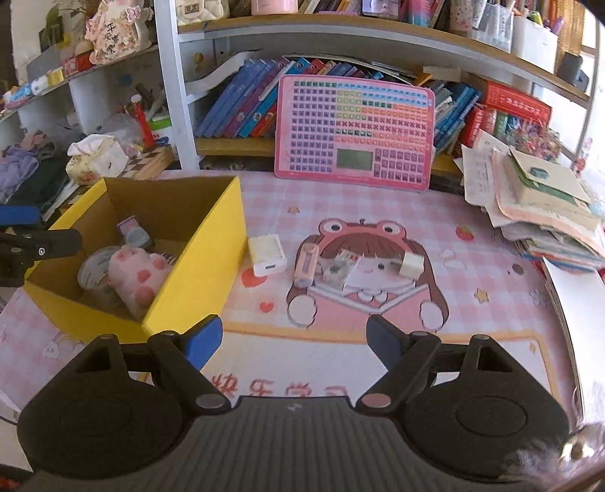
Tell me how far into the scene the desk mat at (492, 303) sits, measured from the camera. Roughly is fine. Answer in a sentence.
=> The distance between the lens and the desk mat is 32 cm.
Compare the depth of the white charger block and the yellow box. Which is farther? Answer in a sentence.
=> Of the white charger block and the yellow box, the more distant from the viewpoint is the white charger block.
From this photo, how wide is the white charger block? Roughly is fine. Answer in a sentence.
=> The true width of the white charger block is 4 cm.
